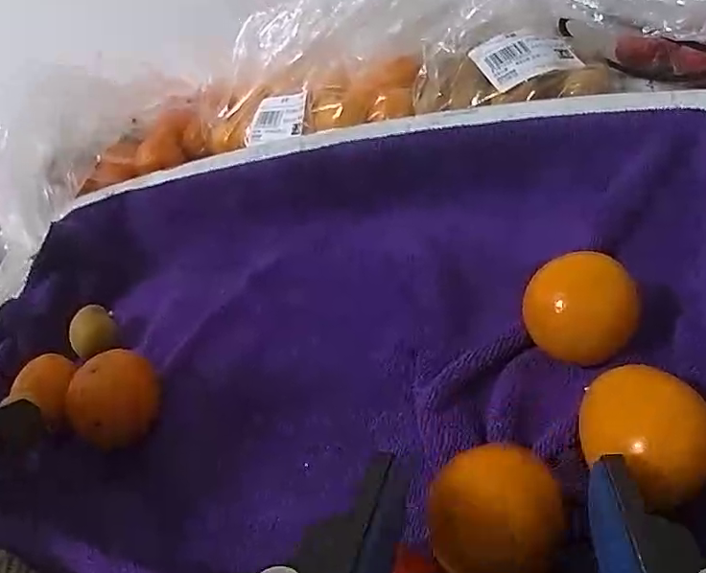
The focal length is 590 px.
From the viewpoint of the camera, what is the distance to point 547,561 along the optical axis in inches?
4.30

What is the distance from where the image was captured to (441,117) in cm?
26.7

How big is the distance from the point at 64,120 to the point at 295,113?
17.7cm

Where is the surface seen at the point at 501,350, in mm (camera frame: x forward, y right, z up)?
(179, 46, -20)

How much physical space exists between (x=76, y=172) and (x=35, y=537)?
29.1 centimetres

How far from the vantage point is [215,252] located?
1.012 feet

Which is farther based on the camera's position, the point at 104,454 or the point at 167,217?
the point at 167,217

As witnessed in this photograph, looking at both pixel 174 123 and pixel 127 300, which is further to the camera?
pixel 174 123

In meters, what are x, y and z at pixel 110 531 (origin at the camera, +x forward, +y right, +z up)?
(0.194, -0.095, -0.087)

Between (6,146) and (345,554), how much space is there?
0.39 metres

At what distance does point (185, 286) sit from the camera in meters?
0.30

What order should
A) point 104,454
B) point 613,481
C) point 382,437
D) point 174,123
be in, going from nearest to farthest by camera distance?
point 613,481
point 382,437
point 104,454
point 174,123

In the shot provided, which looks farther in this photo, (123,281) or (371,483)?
(123,281)

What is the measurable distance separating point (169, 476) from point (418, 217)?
148 mm

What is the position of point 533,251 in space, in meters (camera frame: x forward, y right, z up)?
(0.207, 0.065, 0.013)

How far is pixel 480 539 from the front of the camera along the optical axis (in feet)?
0.36

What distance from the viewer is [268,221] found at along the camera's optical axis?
299 mm

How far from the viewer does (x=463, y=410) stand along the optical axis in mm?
171

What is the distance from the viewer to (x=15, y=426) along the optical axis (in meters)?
0.20

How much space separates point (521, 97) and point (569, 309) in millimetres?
156

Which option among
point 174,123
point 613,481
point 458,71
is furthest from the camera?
point 174,123

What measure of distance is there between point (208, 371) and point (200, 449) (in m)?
0.04

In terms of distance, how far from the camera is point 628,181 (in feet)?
0.64
